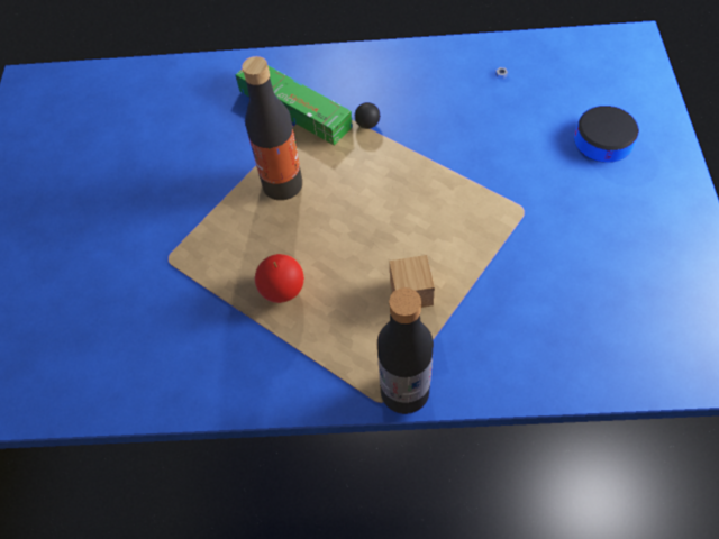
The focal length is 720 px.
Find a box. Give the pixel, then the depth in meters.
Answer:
(307,107), 1.083 meters

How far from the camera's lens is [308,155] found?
42.67 inches

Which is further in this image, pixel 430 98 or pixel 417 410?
pixel 430 98

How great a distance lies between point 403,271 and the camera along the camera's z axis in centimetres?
91.6

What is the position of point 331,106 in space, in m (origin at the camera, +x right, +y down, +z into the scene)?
(-0.041, -0.244, 1.082)

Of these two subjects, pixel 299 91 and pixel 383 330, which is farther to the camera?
pixel 299 91

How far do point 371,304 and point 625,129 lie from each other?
1.462ft

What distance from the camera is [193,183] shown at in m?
1.072

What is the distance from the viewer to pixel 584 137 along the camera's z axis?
1035 mm

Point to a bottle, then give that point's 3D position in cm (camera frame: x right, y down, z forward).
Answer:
(404, 355), at (4.6, 8.8, 73.9)

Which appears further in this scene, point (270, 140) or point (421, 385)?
point (270, 140)

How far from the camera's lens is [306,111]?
107.9cm

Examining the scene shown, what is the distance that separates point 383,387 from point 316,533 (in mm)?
961

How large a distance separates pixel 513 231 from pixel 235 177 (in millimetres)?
412

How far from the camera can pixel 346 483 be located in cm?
171.6

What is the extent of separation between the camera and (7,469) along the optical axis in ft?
5.824

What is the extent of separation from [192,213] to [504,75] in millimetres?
529

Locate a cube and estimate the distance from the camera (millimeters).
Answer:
(413,277), 910 millimeters

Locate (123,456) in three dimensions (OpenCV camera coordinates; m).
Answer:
(-0.583, 0.461, 1.778)

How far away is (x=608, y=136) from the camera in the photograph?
3.380 ft

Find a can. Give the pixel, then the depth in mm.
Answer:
(606, 134), 1033 mm
